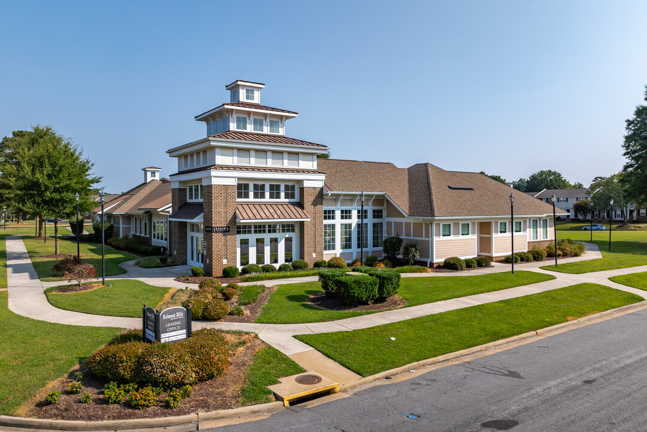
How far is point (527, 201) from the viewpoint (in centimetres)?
3584

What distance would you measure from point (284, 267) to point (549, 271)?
16601mm

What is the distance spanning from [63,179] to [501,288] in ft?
96.7

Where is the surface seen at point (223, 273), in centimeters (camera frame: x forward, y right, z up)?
(2353, -555, -319)

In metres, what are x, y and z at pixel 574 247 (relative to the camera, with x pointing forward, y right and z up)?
(34.84, 20.72, -2.59)

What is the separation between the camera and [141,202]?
43.2 m

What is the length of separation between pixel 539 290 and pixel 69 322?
20.4 metres

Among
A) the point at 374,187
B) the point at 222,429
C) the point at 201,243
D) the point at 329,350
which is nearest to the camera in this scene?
the point at 222,429

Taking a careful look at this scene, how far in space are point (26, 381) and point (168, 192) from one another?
34156 mm

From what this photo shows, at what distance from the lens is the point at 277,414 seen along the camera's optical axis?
849 centimetres

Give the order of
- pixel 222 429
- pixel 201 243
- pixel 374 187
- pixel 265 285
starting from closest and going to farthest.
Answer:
1. pixel 222 429
2. pixel 265 285
3. pixel 201 243
4. pixel 374 187

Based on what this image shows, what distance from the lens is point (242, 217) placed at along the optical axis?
23984 mm

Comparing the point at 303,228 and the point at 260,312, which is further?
the point at 303,228

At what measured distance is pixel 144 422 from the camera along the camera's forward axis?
26.1 ft

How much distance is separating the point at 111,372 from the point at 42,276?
56.7 ft

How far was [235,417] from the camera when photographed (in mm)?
8367

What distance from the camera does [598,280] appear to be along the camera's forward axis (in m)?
23.6

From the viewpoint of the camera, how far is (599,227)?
2884 inches

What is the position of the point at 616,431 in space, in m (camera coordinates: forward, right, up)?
(7.68, 5.32, -3.92)

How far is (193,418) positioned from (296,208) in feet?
63.3

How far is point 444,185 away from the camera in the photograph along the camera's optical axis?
3300 cm

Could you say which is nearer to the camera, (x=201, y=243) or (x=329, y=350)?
(x=329, y=350)
